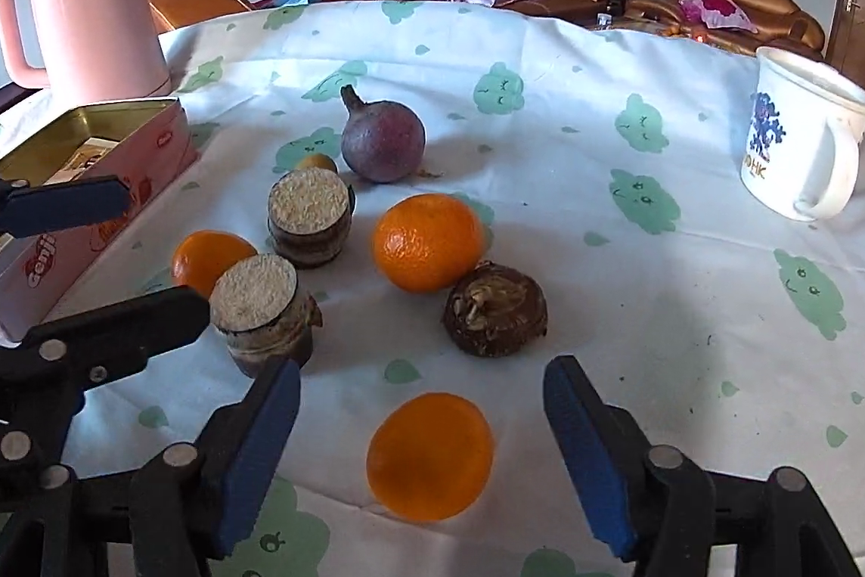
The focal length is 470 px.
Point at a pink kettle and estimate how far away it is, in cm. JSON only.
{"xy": [96, 33], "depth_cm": 34.2}
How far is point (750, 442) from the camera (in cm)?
13.2
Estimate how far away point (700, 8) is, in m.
2.52
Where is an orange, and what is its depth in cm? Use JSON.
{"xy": [432, 449], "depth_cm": 11.9}
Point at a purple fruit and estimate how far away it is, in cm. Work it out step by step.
Location: (382, 135)
Edges: (342, 134), (424, 134)
Apparent span = 424 - 342 = 82 px
Actual span: about 4.7 cm
Distance = focal length * actual span / apparent span = 470 * 4.7 / 82 = 26.9 cm
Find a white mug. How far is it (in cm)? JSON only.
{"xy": [810, 118], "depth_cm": 19.9}
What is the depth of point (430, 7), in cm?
41.2
